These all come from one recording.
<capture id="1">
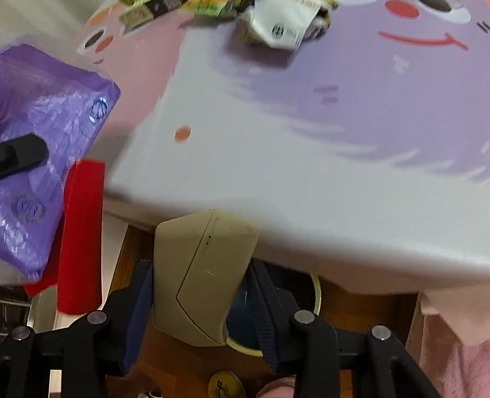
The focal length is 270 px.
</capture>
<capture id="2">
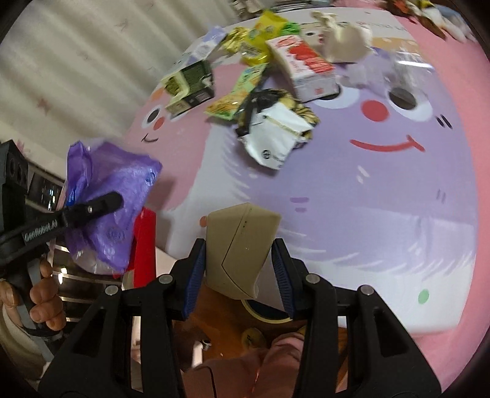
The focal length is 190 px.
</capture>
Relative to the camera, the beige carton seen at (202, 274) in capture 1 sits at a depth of 108 millimeters.
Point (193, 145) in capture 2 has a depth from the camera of 249 millimeters.
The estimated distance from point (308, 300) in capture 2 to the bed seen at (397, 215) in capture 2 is 116 millimeters.
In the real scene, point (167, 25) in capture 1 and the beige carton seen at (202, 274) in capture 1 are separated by 264 millimeters, point to point.
